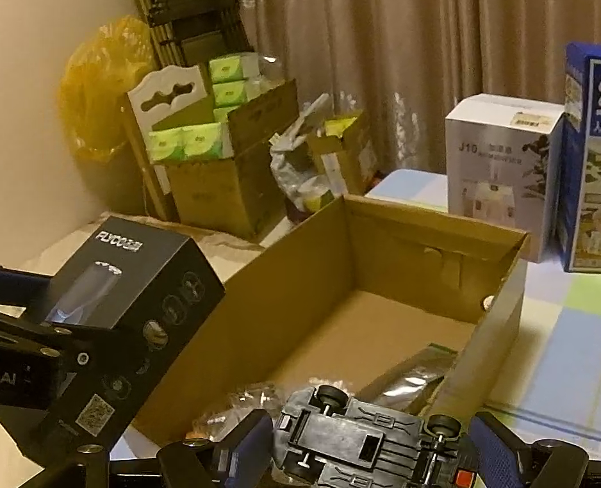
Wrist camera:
Query: Estimate how far from the lens the shaver box @ [129, 312] is.
Result: 20.1 cm
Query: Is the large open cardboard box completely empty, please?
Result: No, there are some plastic-wrapped items inside it.
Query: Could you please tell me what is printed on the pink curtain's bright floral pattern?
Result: The curtain is plain beige-brown, not floral.
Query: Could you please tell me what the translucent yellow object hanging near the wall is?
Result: A plastic bag
Query: Is the toy car @ [366, 449] less than 7 cm from the camera? Reply YES or NO.
Result: NO
Query: depth from camera for point [587, 295]
Result: 49.6 cm
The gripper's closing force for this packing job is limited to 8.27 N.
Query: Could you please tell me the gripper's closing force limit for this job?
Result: 8.27 N
